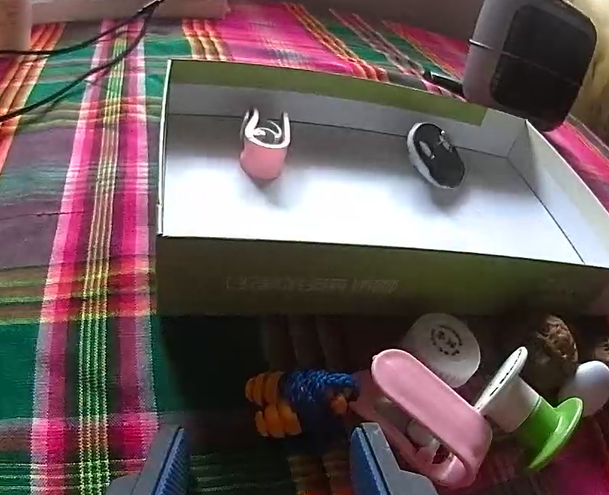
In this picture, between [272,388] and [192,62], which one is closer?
[272,388]

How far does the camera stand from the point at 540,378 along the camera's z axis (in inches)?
5.97

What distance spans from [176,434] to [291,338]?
0.196 feet

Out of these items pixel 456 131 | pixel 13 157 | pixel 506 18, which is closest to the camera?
pixel 13 157

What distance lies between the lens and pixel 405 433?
0.128m

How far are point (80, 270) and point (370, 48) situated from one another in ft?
1.272

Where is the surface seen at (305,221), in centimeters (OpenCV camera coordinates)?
(0.0, -1.1, 20.0)

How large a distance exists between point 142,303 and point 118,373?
0.095ft

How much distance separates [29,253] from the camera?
0.506 ft

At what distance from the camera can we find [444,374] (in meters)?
0.137

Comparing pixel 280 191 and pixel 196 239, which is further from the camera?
pixel 280 191

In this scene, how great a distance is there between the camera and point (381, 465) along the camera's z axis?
0.091 metres

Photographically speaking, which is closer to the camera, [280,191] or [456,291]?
[456,291]

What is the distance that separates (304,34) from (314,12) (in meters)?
0.119

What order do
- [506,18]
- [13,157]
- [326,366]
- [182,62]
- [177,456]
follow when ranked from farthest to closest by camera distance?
[506,18], [182,62], [13,157], [326,366], [177,456]

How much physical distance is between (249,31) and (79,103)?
0.685 feet

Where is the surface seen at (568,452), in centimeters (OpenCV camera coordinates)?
(10.6, 7.5, 14.5)

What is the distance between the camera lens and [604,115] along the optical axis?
717mm

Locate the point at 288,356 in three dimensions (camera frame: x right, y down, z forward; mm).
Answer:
(-5, 36, 149)

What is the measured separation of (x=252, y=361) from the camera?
14.5cm

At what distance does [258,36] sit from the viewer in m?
0.388

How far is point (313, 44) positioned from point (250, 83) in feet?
0.647

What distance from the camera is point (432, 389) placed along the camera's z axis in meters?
0.124
